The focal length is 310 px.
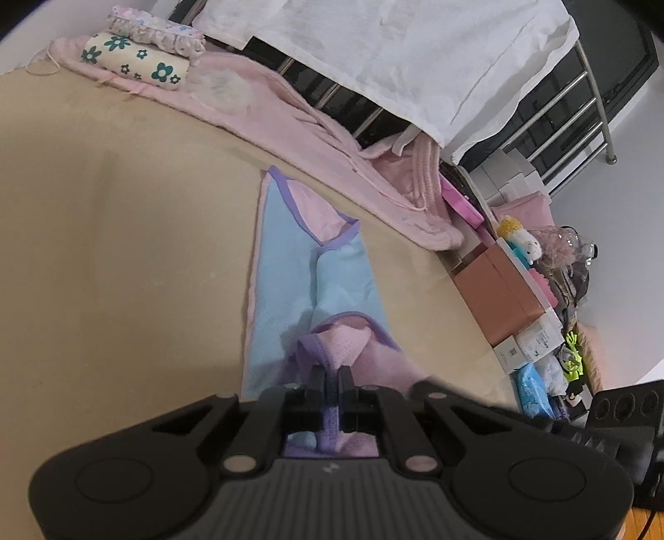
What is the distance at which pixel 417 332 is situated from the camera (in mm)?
359

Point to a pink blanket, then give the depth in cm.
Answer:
(290, 120), 51.0 cm

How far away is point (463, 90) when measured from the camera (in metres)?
0.586

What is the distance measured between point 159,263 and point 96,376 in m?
0.087

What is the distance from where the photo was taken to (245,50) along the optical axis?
48.8 cm

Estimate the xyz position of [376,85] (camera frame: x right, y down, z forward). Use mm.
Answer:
(101, -488, 573)

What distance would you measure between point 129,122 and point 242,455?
0.339m

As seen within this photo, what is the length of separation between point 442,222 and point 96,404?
747 mm

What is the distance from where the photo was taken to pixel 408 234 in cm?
60.2

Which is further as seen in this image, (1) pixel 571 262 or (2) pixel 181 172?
(1) pixel 571 262

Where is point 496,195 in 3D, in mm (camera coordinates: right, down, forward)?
(472, -303, 764)

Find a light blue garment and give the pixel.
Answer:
(286, 266)

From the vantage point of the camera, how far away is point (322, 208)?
39.2 cm

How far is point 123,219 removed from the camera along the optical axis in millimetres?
171

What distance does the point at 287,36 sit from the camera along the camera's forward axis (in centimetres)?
46.7

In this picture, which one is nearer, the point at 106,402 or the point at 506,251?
the point at 106,402

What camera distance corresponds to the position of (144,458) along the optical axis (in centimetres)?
5.2

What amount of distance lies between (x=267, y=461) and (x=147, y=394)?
0.311 ft
